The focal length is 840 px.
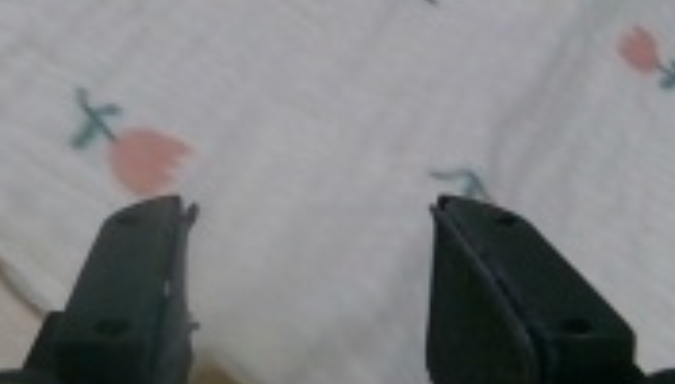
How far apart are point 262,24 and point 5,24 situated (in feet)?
0.202

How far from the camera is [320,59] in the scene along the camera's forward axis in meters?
0.207

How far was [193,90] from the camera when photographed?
18.8 cm

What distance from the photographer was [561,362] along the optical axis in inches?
2.89

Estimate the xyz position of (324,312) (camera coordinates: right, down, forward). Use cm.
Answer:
(-0.3, 2.4, 16.8)

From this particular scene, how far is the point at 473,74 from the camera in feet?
0.730

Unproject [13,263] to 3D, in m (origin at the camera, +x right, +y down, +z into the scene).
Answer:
(-0.061, 0.013, 0.150)

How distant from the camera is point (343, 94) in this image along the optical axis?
20.3 centimetres

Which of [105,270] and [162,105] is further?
[162,105]

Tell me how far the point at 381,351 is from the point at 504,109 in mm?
81

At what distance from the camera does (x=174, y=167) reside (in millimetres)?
175

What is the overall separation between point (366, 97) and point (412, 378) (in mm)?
71

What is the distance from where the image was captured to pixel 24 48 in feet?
0.585

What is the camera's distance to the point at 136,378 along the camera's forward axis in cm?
7.1

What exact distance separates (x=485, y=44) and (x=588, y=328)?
16.5 cm

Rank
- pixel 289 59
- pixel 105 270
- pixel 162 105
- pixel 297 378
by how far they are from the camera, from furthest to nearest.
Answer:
pixel 289 59 → pixel 162 105 → pixel 297 378 → pixel 105 270

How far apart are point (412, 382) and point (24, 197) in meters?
0.085

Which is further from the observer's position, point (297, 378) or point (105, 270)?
point (297, 378)

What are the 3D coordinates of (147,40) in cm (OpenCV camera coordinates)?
(-4.5, -3.5, 19.2)

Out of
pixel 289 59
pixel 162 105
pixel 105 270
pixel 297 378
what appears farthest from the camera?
pixel 289 59

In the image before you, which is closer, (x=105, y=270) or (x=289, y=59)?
(x=105, y=270)

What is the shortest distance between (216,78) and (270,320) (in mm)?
61

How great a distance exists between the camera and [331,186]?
18.7 centimetres
